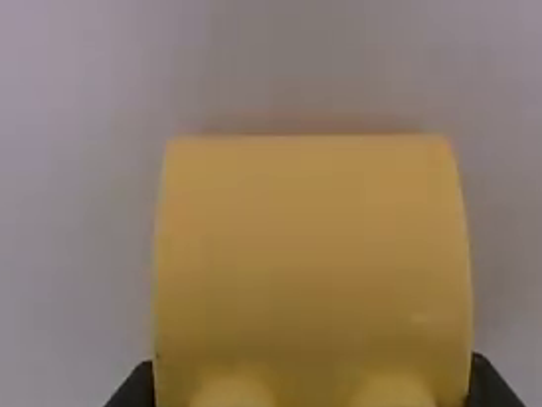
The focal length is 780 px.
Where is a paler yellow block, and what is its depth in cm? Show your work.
Location: (315, 275)
Edge pixels: (155, 359), (469, 359)
Size in the image = 469 - 155 = 314 px
Physical size ≈ 3.1 cm
Distance from the camera = focal length × physical size / size in the image = 780 × 3.1 / 314 = 7.7 cm
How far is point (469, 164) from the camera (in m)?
0.097
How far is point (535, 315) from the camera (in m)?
0.103
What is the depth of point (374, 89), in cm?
9.5
